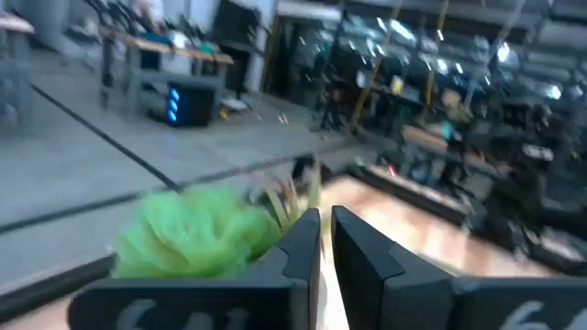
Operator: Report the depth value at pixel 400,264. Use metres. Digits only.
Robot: 0.06
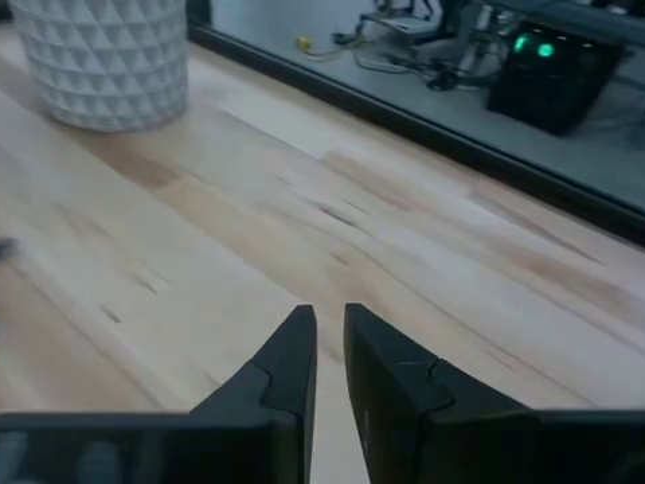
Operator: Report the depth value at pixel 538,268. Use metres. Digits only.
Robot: 0.32
